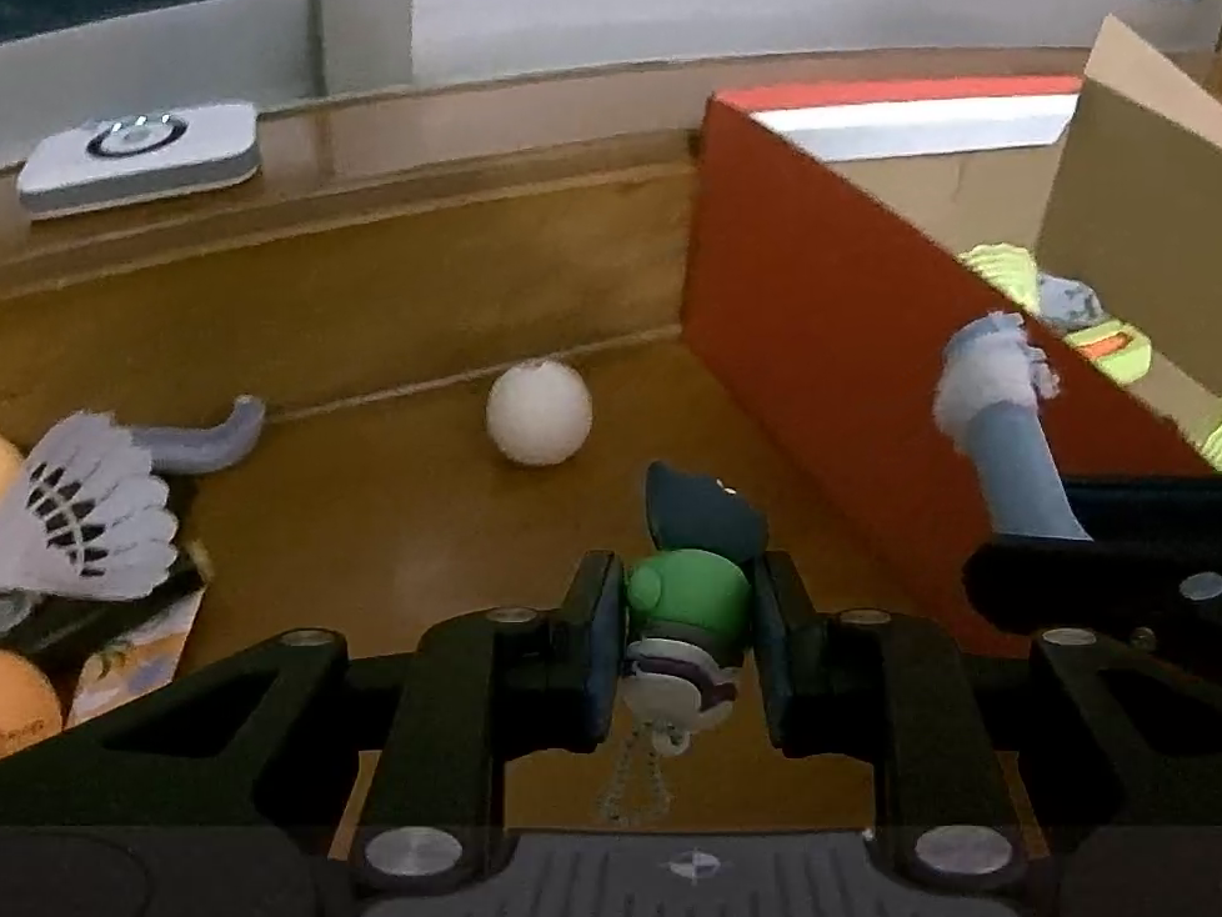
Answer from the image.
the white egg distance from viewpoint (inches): 13.3
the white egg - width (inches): 1.5
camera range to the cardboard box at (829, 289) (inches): 13.1
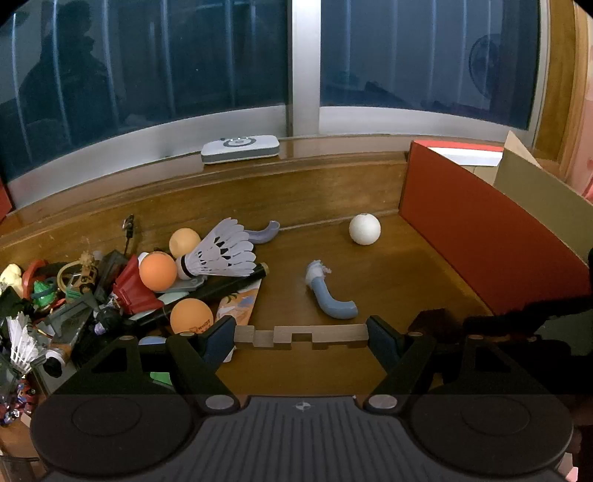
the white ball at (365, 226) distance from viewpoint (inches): 13.0
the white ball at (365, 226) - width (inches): 1.6
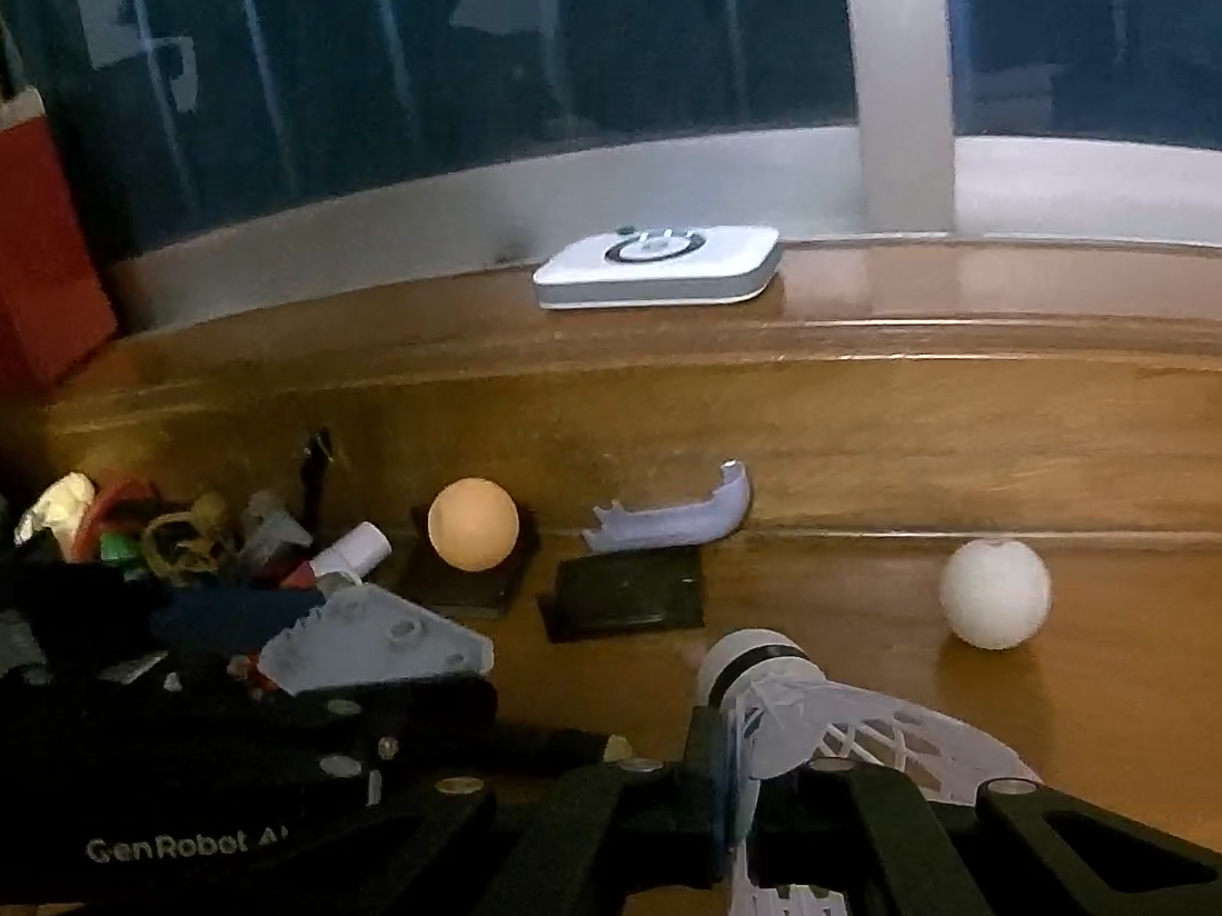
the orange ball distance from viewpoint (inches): 13.1
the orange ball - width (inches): 1.6
